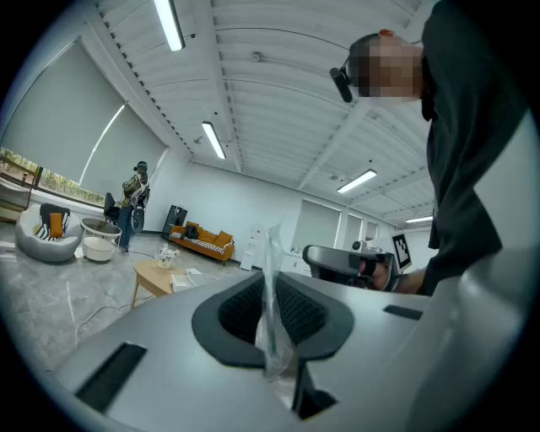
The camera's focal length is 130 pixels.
Work out how far point (204, 239) is from the camera's viewpoint.
Around 3.50 metres.
How far off is point (331, 150) from whoever took this picture?
Around 2.06 metres.
Tell me how far into the scene point (360, 233) sits, measured from the camera.
Around 4.34 metres.
